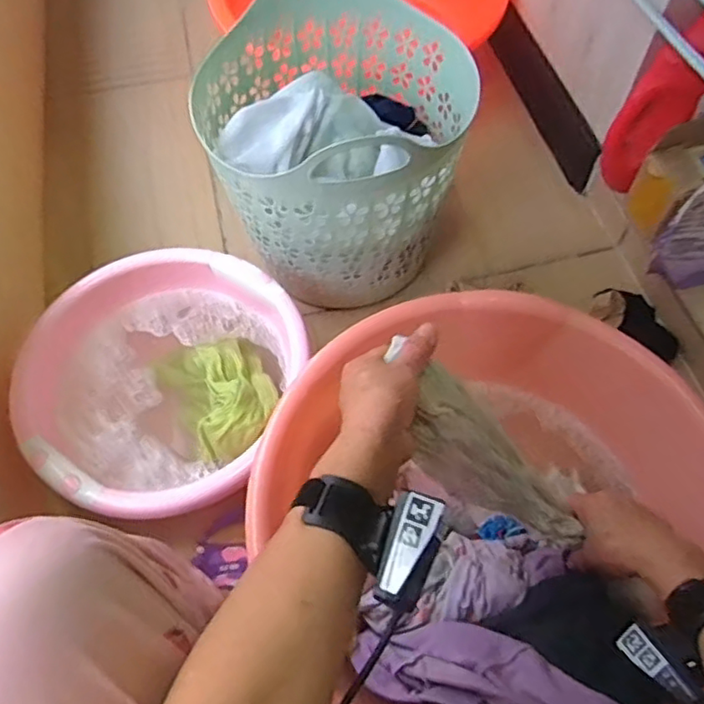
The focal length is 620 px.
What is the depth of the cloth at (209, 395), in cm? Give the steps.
Edges: (172, 352), (233, 460)
Physical size ≈ 15.1 cm
Size in pixels = √((233 - 172)² + (460 - 352)²) = 124 px
Depth = focal length × physical size / size in pixels = 620 × 15.1 / 124 = 75.5 cm
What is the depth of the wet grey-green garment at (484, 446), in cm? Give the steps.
Edges: (418, 399), (581, 540)
Physical size ≈ 19.4 cm
Size in pixels = √((581 - 418)² + (540 - 399)²) = 216 px
Depth = focal length × physical size / size in pixels = 620 × 19.4 / 216 = 55.7 cm
